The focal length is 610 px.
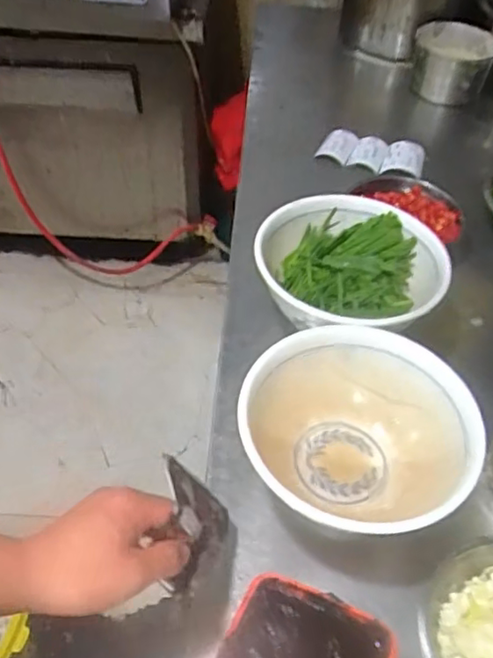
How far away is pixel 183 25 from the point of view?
1.302 metres

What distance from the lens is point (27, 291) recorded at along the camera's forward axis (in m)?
1.807

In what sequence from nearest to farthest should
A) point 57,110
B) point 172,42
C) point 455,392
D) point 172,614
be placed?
1. point 455,392
2. point 172,614
3. point 172,42
4. point 57,110

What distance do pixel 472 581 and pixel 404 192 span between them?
1.750ft

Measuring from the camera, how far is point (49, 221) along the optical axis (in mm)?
1804

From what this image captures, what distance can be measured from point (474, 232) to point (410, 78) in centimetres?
37.8

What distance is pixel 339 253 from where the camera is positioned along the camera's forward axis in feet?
2.453

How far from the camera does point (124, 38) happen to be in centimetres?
138.5

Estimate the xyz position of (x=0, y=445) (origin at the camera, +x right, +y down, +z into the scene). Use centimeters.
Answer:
(-64.0, 30.4, 158.3)

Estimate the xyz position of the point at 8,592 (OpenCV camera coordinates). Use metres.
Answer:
(-0.140, 0.155, 0.354)

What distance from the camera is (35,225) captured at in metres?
1.825

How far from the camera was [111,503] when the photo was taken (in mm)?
399

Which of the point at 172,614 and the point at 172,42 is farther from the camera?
the point at 172,42

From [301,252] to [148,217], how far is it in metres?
1.105

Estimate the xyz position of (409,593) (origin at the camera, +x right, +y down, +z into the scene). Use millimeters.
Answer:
(141, 228, 516)

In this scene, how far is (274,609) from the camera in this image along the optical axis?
446mm

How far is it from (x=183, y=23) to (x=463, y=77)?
59.1cm

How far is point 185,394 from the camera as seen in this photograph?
1.700 m

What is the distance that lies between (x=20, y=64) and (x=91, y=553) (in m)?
1.363

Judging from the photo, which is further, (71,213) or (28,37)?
(71,213)

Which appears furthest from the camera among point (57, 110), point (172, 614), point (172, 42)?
point (57, 110)

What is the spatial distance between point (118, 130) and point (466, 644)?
4.537ft

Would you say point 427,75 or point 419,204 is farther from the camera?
point 427,75
